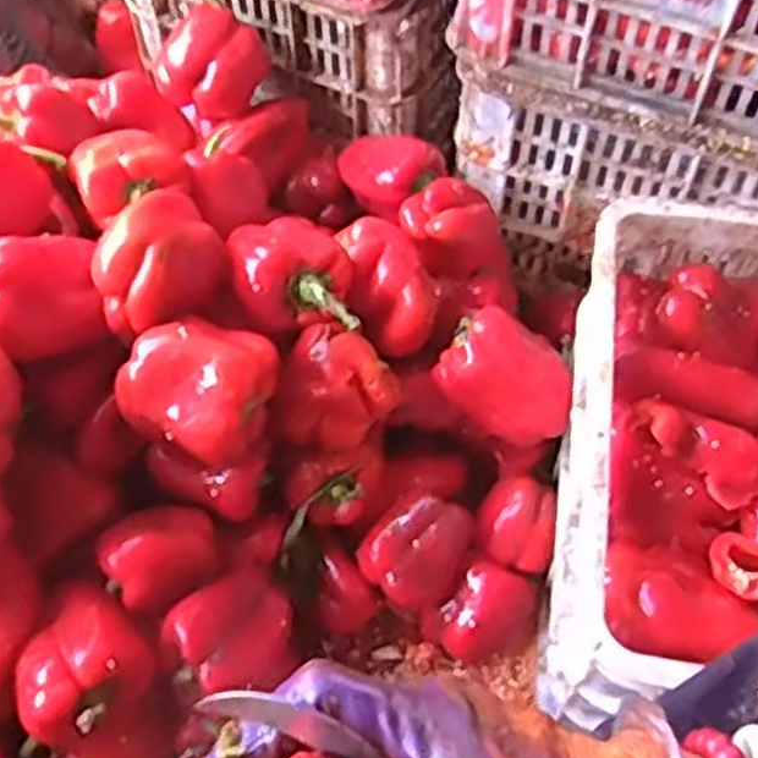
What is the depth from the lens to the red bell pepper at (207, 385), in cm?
69.1
